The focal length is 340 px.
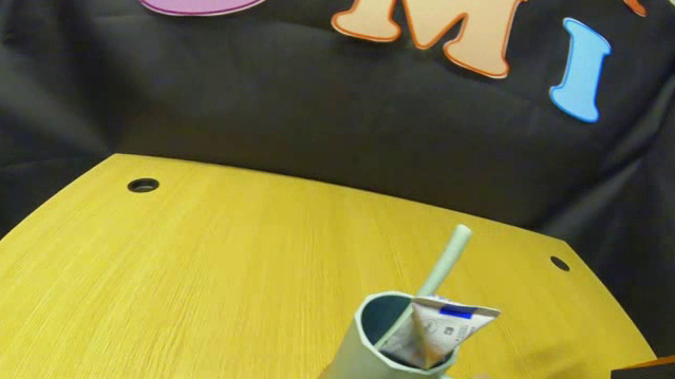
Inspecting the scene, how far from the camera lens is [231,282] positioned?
0.300 meters

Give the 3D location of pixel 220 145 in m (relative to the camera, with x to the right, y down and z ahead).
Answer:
(-0.209, -0.100, 0.591)

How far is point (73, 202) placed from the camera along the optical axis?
36.4 cm

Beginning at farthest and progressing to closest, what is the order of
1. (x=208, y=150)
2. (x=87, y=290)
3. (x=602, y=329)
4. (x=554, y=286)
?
(x=208, y=150)
(x=554, y=286)
(x=602, y=329)
(x=87, y=290)

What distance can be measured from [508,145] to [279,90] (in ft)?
1.456

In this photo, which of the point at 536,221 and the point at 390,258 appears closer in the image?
the point at 390,258

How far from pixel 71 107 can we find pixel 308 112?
45.8cm

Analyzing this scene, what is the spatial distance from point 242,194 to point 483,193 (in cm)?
46.9

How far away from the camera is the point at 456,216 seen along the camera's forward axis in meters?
0.641

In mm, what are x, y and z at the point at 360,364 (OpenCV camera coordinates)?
(13, 105, 157)

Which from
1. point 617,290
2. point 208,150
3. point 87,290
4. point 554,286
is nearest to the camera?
point 87,290

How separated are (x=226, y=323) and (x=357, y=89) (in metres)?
0.477

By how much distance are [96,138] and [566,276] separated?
3.141 feet

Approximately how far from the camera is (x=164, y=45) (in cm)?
49.9

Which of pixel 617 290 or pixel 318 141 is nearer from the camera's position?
pixel 318 141

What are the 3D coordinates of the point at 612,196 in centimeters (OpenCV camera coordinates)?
(70.8, -3.5, 67.4)

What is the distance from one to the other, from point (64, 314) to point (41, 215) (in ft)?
0.691

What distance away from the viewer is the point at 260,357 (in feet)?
0.728

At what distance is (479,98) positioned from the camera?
1.915ft

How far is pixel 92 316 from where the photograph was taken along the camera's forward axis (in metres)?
0.207

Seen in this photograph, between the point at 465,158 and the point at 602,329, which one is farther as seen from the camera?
the point at 465,158

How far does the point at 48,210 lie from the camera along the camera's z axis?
12.90 inches

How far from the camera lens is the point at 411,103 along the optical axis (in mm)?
585
